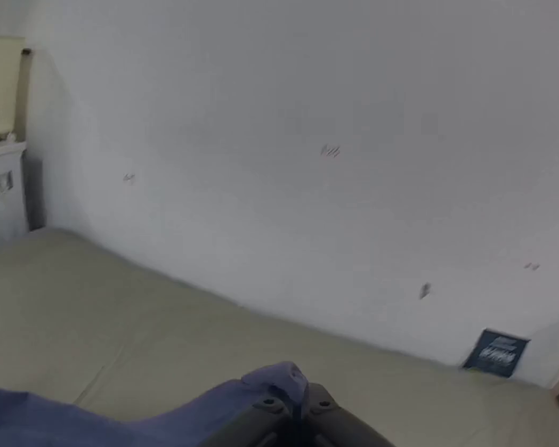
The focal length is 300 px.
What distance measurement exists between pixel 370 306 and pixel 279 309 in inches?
10.60

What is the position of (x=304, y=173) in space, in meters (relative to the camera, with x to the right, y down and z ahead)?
(0.061, -0.126, 0.750)

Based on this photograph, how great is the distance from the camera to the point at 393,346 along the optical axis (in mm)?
781

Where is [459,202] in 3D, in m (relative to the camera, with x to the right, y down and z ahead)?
(0.428, -0.060, 0.640)

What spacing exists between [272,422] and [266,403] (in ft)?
0.04

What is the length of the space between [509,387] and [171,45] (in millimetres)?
1400

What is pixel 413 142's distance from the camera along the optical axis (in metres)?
0.65

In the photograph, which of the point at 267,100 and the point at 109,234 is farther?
the point at 109,234

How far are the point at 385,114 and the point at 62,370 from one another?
90.8cm

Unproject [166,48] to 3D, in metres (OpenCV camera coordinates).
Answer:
(-0.345, -0.534, 0.789)

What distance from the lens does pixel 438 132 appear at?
2.034ft

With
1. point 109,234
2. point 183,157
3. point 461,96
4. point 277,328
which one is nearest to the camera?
point 461,96

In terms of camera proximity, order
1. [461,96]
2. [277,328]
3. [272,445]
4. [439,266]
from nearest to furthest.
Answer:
1. [272,445]
2. [461,96]
3. [439,266]
4. [277,328]

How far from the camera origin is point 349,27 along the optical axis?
2.035ft

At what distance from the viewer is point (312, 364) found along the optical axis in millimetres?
654

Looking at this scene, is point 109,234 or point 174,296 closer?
point 174,296

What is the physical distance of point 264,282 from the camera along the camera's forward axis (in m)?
0.87

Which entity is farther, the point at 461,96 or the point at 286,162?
the point at 286,162

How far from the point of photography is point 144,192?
0.94 metres

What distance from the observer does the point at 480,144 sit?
1.938 feet

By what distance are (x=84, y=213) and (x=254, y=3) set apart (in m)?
0.98

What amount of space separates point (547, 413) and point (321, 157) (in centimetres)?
94.0

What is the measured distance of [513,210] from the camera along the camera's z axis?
595 millimetres
